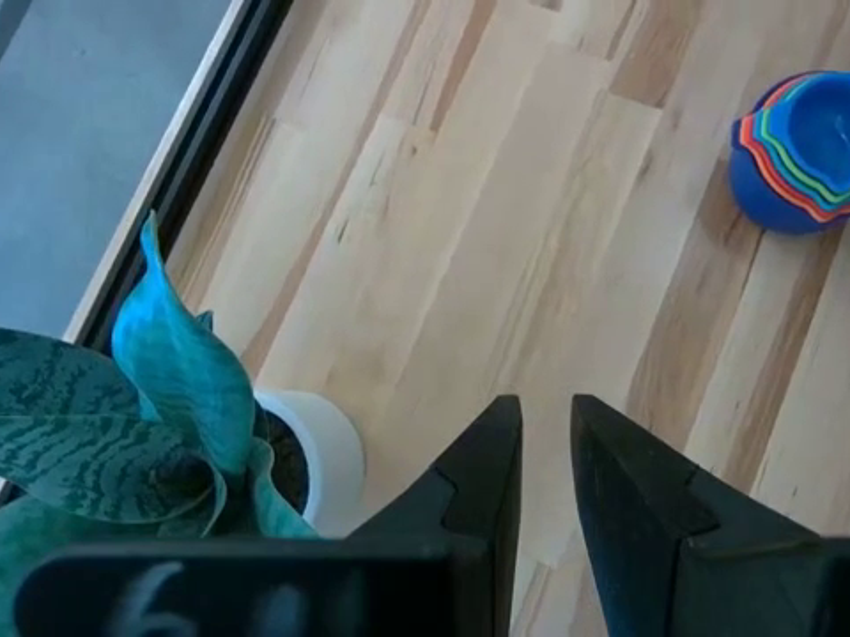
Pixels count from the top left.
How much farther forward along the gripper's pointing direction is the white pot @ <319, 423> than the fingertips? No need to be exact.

Roughly 0.19 m.

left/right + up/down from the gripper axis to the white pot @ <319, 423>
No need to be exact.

0.11 m left / 0.11 m down.

